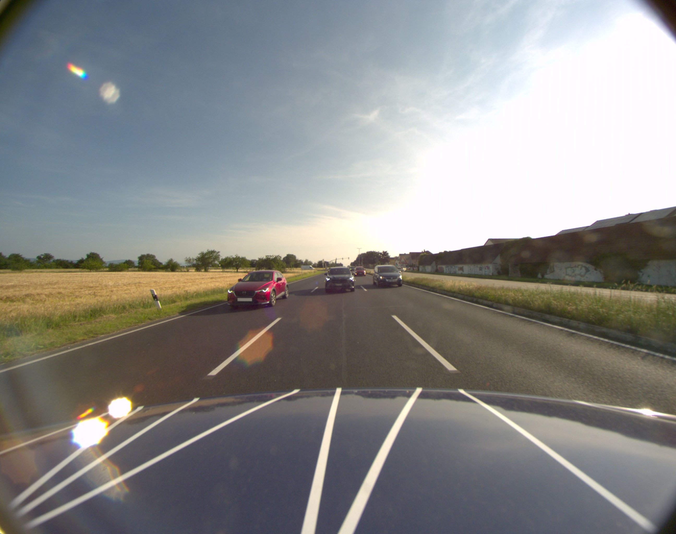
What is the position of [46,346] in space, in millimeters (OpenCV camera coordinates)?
(-7081, 1855, 5731)

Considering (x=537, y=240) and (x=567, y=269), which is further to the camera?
(x=537, y=240)

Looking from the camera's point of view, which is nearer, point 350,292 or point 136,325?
point 136,325

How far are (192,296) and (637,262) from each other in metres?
39.0

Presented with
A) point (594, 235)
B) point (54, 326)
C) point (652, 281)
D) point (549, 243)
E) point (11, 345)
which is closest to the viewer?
point (11, 345)

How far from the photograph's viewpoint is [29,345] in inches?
229

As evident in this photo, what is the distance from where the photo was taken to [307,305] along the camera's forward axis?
1070 centimetres

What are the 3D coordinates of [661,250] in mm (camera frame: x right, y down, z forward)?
(29202, -1720, 21552)

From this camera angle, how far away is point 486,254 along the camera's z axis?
164 ft

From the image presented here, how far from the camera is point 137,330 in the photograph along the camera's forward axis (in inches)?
273

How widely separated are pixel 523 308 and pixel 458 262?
189ft

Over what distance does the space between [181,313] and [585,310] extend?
12619 millimetres

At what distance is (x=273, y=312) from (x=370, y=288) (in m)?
10.2

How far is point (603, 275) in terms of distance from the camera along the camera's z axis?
85.6 feet

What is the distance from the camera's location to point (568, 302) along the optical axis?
6.77 metres

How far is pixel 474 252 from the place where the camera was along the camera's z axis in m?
56.0

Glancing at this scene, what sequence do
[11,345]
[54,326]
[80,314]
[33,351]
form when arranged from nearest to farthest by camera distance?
[33,351] → [11,345] → [54,326] → [80,314]

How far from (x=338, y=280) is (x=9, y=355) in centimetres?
1310

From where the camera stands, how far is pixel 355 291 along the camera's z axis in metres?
16.1

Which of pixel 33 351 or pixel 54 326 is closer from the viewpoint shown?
pixel 33 351

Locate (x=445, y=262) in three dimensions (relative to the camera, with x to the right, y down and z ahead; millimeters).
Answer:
(30348, -1977, 67617)

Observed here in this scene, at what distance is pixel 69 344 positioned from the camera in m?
5.52

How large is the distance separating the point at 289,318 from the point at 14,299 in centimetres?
1792
